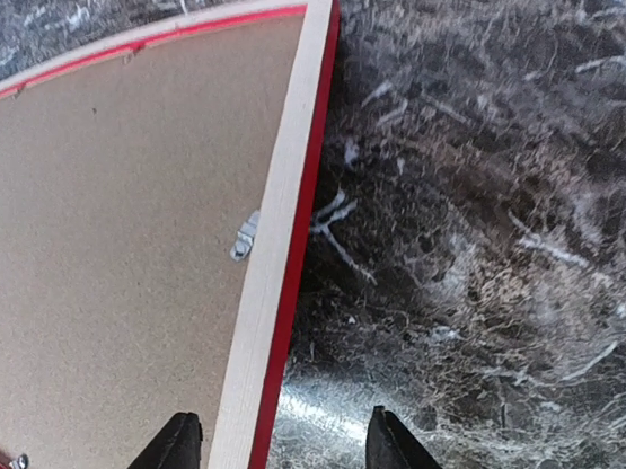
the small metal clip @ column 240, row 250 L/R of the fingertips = Left.
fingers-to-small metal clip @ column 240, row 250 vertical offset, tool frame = 0.5 centimetres up.
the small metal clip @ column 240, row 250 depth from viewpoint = 17.6 centimetres.
